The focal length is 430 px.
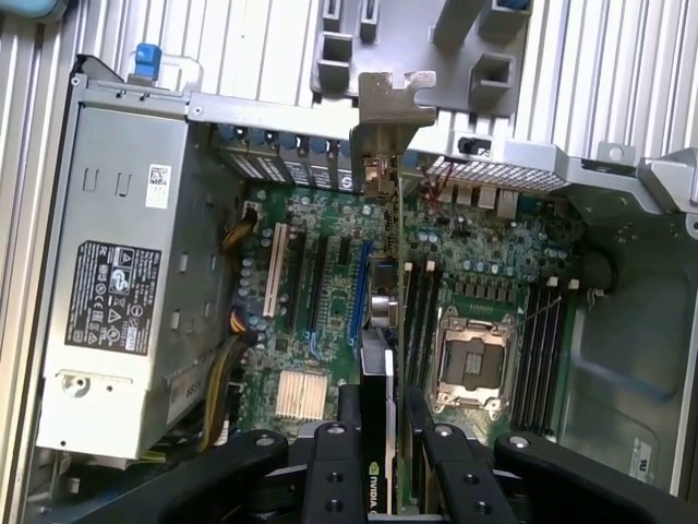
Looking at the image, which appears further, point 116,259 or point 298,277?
point 298,277

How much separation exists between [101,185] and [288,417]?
10.05 inches

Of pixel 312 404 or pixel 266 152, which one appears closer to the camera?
pixel 266 152

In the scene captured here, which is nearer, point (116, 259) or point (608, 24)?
point (116, 259)

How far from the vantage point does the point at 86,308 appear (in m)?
0.258

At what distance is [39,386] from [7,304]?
0.673ft

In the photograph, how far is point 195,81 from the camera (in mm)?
409

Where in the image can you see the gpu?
[378, 354]

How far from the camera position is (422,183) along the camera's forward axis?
383mm

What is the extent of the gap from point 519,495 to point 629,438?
277 mm

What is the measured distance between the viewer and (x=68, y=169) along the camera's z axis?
0.255 m

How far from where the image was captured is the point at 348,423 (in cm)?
12.5

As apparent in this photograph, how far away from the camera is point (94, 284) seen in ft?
0.847

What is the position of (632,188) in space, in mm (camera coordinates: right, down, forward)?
(182, -50, 275)

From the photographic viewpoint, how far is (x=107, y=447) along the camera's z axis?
0.262 meters

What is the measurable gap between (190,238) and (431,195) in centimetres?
21.2

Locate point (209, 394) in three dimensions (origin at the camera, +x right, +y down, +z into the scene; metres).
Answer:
(-0.106, 0.097, 0.326)

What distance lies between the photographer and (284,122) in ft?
0.839
